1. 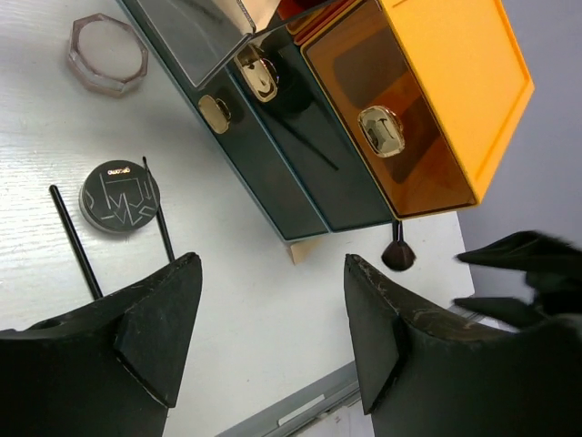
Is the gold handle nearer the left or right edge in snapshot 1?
right
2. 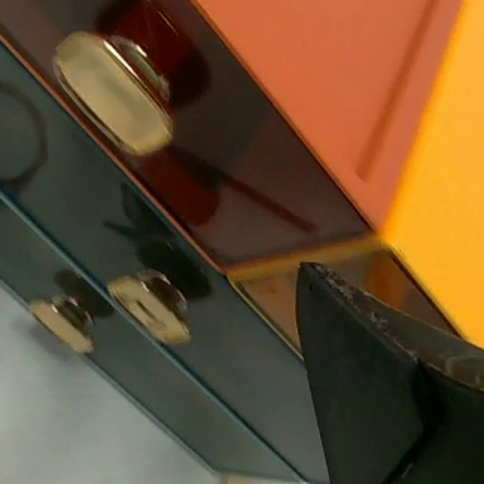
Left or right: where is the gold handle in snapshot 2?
left
